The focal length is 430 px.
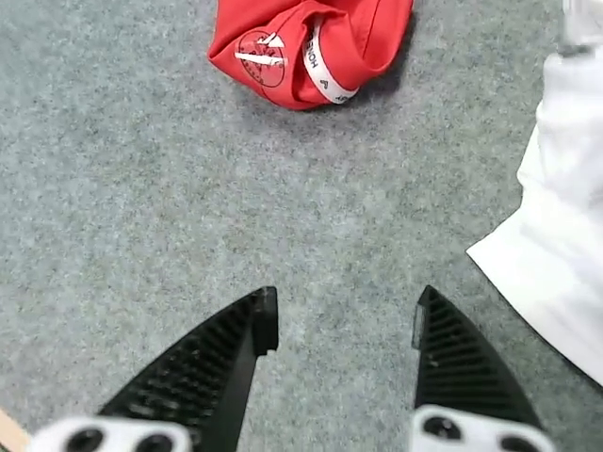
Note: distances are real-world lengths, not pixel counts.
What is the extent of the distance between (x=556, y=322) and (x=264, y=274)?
0.140 metres

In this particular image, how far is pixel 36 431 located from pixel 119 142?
0.570 ft

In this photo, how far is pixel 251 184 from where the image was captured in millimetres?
242

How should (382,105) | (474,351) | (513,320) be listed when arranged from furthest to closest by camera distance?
(382,105)
(513,320)
(474,351)

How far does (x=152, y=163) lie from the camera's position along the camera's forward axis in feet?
0.853

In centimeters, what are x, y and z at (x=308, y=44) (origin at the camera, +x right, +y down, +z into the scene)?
(0.8, -8.7, 21.1)

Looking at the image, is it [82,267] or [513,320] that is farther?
[82,267]

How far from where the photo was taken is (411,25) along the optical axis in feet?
0.793

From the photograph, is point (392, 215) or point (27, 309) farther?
point (27, 309)

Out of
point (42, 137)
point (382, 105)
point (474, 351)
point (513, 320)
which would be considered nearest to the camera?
point (474, 351)

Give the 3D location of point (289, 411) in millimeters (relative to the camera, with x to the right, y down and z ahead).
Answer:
(-1, 94, 213)

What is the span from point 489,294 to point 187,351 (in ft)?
0.519

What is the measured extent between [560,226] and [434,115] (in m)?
0.081

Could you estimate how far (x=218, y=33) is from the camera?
227mm

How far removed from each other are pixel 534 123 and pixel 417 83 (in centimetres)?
6.2

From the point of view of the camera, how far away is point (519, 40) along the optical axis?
22.6 cm

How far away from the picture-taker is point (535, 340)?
0.196 metres

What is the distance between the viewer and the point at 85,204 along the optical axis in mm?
264

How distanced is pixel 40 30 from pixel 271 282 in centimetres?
24.8

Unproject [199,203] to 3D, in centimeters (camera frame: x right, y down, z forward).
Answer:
(-5.3, -1.1, 24.7)

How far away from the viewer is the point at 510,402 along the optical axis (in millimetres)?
82

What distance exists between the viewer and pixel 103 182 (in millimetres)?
265

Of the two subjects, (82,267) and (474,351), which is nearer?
(474,351)
